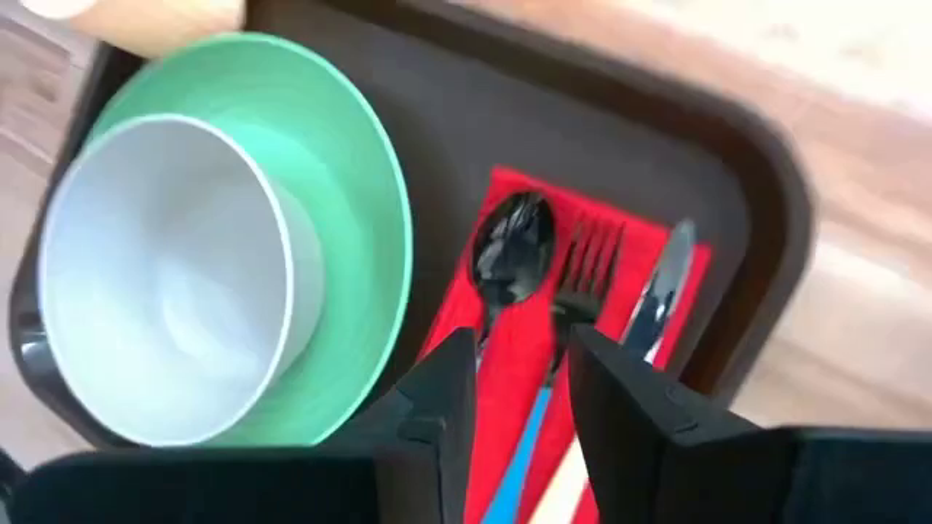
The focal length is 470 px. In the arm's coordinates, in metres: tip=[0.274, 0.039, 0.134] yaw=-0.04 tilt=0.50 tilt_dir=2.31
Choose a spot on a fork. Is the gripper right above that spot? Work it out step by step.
Fork: pixel (584, 270)
Going straight down, the gripper lands at: (593, 297)
Gap right in the image ≈ -0.004 m
Gap up in the image ≈ 0.014 m
Image right, in the arm's axes = (cos(yaw), sin(yaw)) = (cos(-0.04), sin(-0.04)) = (0.999, -0.040)
Image up, in the arm's axes = (-sin(yaw), cos(yaw)) = (0.040, 0.999)
Move = gap right · image right + gap up · image up = -0.004 · (0.999, -0.040) + 0.014 · (0.040, 0.999) = (-0.003, 0.014) m
Goal = tip + move = (0.274, 0.039) + (-0.003, 0.014) = (0.271, 0.053) m
Length of the move = √((-0.003)² + 0.014²) = 0.014 m
Lined up (within 0.02 m)? 0.014 < 0.02, so yes
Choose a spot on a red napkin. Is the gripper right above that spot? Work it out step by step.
Red napkin: pixel (501, 197)
Going straight down, the gripper lands at: (593, 297)
Gap right in the image ≈ -0.048 m
Gap up in the image ≈ 0.053 m
Image right, in the arm's axes = (cos(yaw), sin(yaw)) = (cos(-0.04), sin(-0.04)) = (0.999, -0.040)
Image up, in the arm's axes = (-sin(yaw), cos(yaw)) = (0.040, 0.999)
Move = gap right · image right + gap up · image up = -0.048 · (0.999, -0.040) + 0.053 · (0.040, 0.999) = (-0.046, 0.055) m
Goal = tip + move = (0.274, 0.039) + (-0.046, 0.055) = (0.228, 0.094) m
Length of the move = √((-0.046)² + 0.055²) = 0.072 m
Lined up (within 0.02 m)? 0.072 ≥ 0.02, so no
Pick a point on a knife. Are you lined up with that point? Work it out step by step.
Knife: pixel (663, 284)
Going straight down, the gripper lands at: (593, 297)
Gap right in the image ≈ 0.033 m
Gap up in the image ≈ 0.007 m
Image right, in the arm's axes = (cos(yaw), sin(yaw)) = (cos(-0.04), sin(-0.04)) = (0.999, -0.040)
Image up, in the arm's axes = (-sin(yaw), cos(yaw)) = (0.040, 0.999)
Move = gap right · image right + gap up · image up = 0.033 · (0.999, -0.040) + 0.007 · (0.040, 0.999) = (0.033, 0.006) m
Goal = tip + move = (0.274, 0.039) + (0.033, 0.006) = (0.307, 0.045) m
Length of the move = √(0.033² + 0.006²) = 0.034 m
Lined up (within 0.02 m)? 0.034 ≥ 0.02, so no
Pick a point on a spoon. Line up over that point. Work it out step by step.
Spoon: pixel (513, 249)
Going straight down, the gripper lands at: (593, 297)
Gap right in the image ≈ -0.038 m
Gap up in the image ≈ 0.024 m
Image right, in the arm's axes = (cos(yaw), sin(yaw)) = (cos(-0.04), sin(-0.04)) = (0.999, -0.040)
Image up, in the arm's axes = (-sin(yaw), cos(yaw)) = (0.040, 0.999)
Move = gap right · image right + gap up · image up = -0.038 · (0.999, -0.040) + 0.024 · (0.040, 0.999) = (-0.037, 0.025) m
Goal = tip + move = (0.274, 0.039) + (-0.037, 0.025) = (0.237, 0.064) m
Length of the move = √((-0.037)² + 0.025²) = 0.045 m
Already lined up (within 0.02 m)? 0.045 ≥ 0.02, so no
